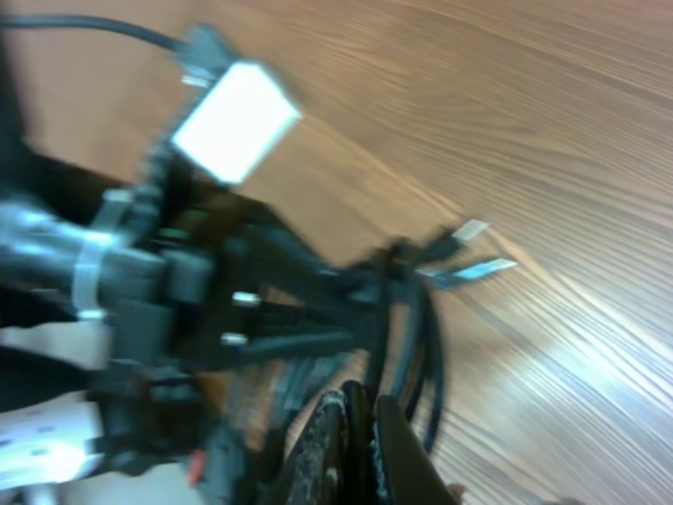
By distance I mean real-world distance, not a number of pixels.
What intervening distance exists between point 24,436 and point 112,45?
2.222 feet

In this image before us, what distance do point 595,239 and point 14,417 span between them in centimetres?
54.5

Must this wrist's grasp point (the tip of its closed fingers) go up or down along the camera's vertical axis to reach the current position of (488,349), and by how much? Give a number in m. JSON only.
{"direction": "down", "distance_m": 0.065}

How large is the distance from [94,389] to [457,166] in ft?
1.46

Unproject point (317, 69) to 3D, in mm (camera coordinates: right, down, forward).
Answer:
(-26, -269, 671)

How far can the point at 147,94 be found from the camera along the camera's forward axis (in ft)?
2.77

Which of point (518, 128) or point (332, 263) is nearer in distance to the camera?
point (518, 128)

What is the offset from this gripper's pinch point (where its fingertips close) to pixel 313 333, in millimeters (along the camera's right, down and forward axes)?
(-17, 2, 114)

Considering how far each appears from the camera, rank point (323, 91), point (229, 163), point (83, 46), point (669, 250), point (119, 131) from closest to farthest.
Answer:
point (229, 163), point (669, 250), point (323, 91), point (83, 46), point (119, 131)

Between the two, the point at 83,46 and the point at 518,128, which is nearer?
the point at 518,128

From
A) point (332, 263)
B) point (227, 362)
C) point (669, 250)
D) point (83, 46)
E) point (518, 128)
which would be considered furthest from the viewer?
point (83, 46)

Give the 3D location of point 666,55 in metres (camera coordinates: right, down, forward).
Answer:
(0.349, -0.208, 0.450)

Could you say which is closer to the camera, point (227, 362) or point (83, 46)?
point (227, 362)

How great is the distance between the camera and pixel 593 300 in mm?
419

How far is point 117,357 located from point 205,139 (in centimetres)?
8.6

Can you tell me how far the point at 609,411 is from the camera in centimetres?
38.9

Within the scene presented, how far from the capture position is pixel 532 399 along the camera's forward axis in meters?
0.42

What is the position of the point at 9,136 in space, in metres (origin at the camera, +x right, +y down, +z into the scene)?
(-0.113, -0.040, 0.165)

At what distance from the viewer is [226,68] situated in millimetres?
158

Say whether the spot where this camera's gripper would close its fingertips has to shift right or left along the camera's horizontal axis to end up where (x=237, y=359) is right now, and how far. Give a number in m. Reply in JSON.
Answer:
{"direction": "left", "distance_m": 0.049}

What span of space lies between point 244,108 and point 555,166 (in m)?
0.41

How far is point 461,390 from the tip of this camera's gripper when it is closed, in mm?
391

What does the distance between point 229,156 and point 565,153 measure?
42.1 centimetres

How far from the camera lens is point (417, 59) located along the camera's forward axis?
0.59 m

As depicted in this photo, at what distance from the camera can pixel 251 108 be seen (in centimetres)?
16.2

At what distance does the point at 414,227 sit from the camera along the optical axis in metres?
0.53

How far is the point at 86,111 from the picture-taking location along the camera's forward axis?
843 millimetres
